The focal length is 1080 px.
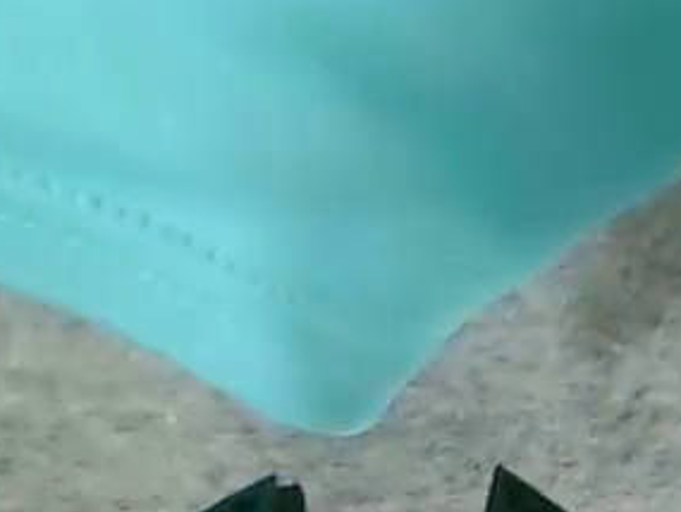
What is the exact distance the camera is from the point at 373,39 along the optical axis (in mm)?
104

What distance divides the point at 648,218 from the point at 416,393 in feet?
0.12

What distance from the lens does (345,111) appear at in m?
0.11

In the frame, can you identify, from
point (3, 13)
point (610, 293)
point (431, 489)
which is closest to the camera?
point (3, 13)

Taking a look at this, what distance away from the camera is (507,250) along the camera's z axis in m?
0.12

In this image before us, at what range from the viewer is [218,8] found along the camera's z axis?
101 millimetres

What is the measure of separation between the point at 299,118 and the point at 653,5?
0.114 ft

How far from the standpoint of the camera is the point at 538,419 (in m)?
0.15

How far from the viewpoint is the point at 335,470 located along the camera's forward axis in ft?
0.49

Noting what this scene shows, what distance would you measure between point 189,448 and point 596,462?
58 millimetres

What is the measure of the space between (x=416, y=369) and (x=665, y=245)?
0.03 meters

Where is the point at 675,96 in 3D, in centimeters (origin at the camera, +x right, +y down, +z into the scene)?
(3.3, -1.6, 10.9)

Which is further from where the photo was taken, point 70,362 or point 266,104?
point 70,362

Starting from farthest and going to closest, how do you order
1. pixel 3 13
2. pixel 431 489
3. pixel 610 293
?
pixel 431 489
pixel 610 293
pixel 3 13

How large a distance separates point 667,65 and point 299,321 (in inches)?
1.97

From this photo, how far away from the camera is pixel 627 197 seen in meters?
0.12

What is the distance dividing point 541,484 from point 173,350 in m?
0.06

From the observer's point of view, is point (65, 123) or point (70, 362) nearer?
point (65, 123)

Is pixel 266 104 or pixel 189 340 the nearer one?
pixel 266 104

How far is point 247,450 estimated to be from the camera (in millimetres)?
146

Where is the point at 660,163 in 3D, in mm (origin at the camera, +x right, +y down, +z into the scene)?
(34, -10, 115)

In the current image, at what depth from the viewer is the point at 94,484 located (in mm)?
149

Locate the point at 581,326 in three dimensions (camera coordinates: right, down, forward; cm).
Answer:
(3.0, 0.9, 13.4)
